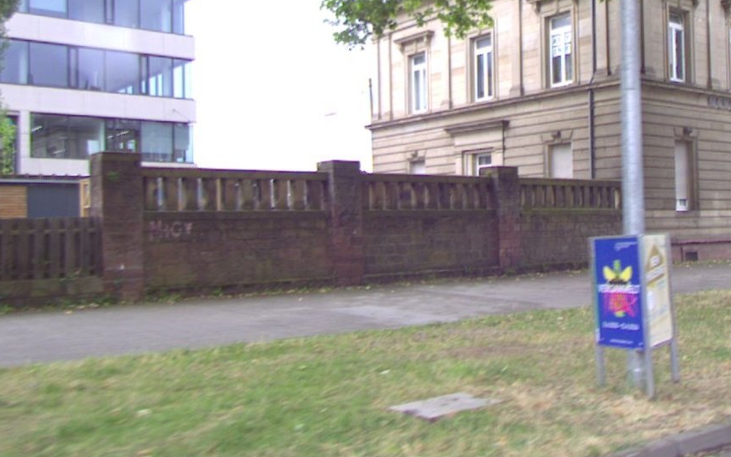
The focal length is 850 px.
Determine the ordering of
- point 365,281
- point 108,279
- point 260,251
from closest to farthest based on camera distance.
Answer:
1. point 108,279
2. point 260,251
3. point 365,281

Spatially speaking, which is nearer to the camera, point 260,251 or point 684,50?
point 260,251

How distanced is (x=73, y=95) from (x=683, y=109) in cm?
3530

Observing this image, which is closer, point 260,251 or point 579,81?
point 260,251

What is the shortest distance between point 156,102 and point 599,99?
3327cm

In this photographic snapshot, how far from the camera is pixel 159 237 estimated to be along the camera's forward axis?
15.8 meters

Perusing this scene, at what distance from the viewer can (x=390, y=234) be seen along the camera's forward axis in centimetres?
1867

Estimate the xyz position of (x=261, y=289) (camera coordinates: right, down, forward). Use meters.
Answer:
(-1.97, 1.12, 16.72)

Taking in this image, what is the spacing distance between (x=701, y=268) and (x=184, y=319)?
1458 cm

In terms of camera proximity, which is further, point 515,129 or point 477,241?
point 515,129

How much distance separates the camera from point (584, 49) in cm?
2499

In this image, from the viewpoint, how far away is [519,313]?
12.5 metres

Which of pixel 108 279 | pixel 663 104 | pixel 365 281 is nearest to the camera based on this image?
pixel 108 279

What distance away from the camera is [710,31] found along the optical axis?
26.0 m

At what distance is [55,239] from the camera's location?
14.7 m

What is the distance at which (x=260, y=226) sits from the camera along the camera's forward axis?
16905 millimetres

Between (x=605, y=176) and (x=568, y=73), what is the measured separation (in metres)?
3.80

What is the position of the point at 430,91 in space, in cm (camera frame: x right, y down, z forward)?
(247, -486, 3111)

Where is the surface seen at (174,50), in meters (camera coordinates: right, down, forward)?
(-11.31, -10.28, 52.09)

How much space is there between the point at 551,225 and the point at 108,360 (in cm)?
1459

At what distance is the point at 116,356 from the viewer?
30.6 ft

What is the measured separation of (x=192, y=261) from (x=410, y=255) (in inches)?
199

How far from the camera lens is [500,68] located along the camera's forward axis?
28.1 meters
